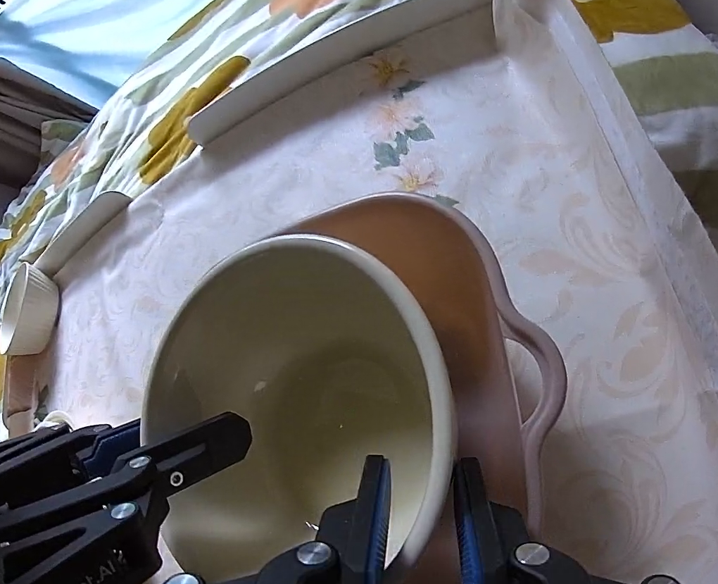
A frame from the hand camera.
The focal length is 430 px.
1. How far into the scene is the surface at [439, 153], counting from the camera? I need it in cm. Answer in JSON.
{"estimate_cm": 21.8}
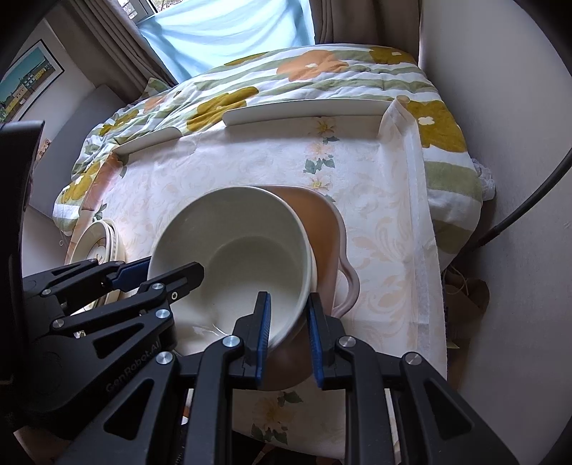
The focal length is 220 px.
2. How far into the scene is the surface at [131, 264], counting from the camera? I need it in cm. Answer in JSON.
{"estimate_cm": 12.0}
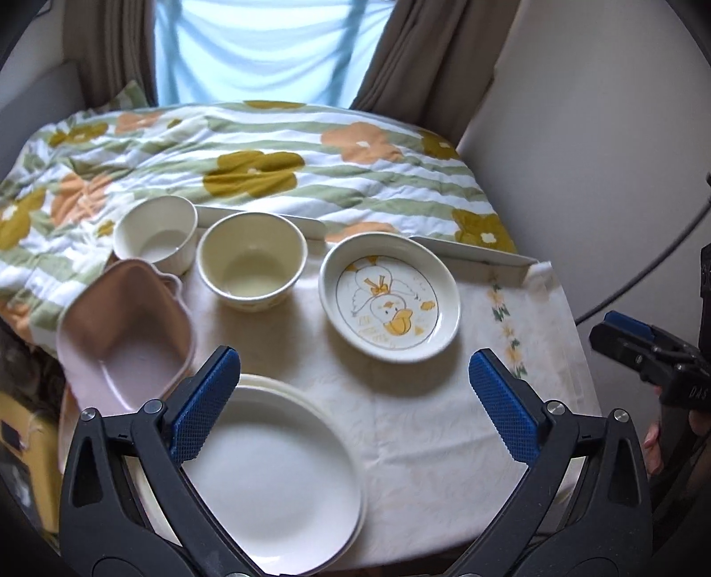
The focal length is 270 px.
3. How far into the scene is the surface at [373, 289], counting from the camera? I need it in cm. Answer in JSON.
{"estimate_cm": 33.2}
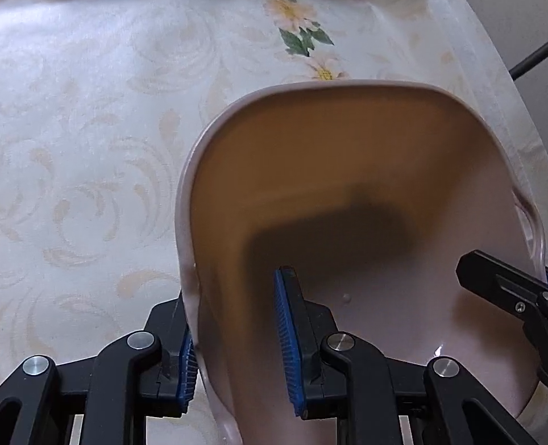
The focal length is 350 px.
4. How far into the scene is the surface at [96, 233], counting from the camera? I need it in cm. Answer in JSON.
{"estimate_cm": 13.2}
